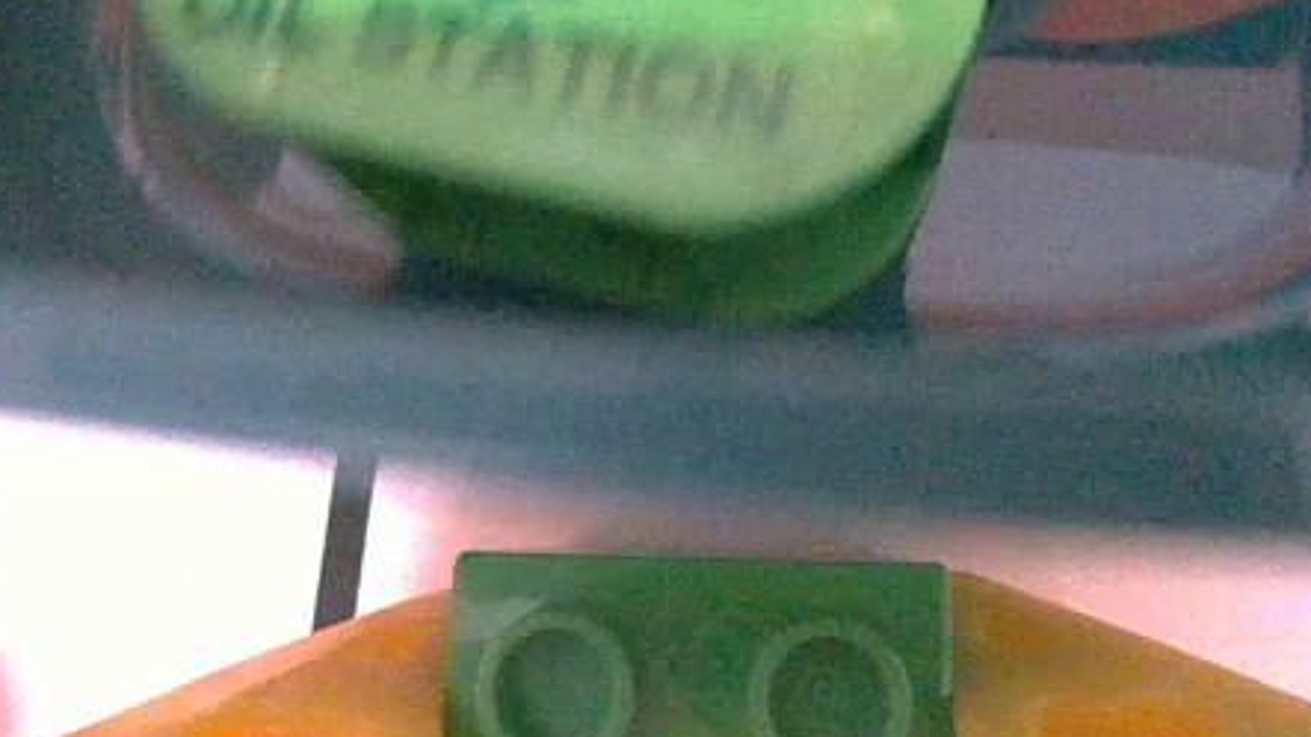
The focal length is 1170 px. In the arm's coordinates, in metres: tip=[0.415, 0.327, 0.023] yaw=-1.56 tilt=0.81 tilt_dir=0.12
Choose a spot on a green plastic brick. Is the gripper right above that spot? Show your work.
Green plastic brick: pixel (699, 700)
Where the gripper would land: (693, 654)
Gap right in the picture: about 0.003 m
Gap up in the picture: about -0.002 m
Picture right, in the arm's axes = (cos(yaw), sin(yaw)) = (cos(-1.56), sin(-1.56)) = (0.011, -1.000)
Picture up, in the arm's axes = (-sin(yaw), cos(yaw)) = (1.000, 0.011)
Move = gap right * picture right + gap up * picture up = 0.003 * (0.011, -1.000) + (-0.002) * (1.000, 0.011) = (-0.002, -0.003) m
Goal = tip + move = (0.415, 0.327) + (-0.002, -0.003) = (0.413, 0.324) m
Length of the move = sqrt((-0.002)^2 + (-0.003)^2) = 0.004 m
Lined up (within 0.02 m)? 0.004 < 0.02, so yes
